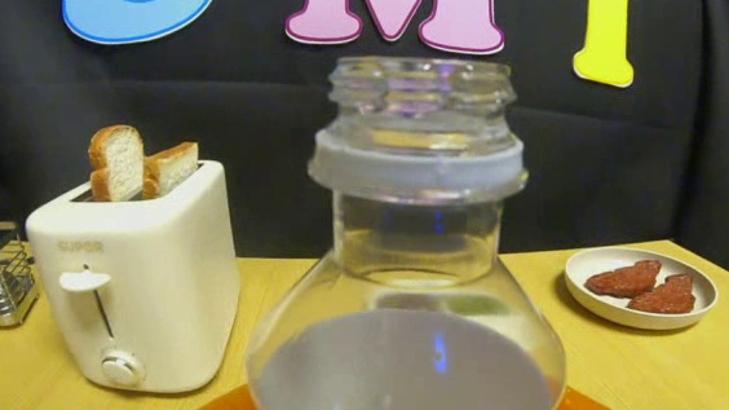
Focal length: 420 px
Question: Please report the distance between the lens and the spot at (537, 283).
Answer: Roughly 484mm.

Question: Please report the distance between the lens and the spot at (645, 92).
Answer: Roughly 727mm.

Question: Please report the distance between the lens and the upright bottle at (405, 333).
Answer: Roughly 73mm.

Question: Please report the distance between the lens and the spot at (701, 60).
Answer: Roughly 744mm.

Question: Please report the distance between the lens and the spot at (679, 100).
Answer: Roughly 756mm.

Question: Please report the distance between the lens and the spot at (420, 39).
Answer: Roughly 605mm.

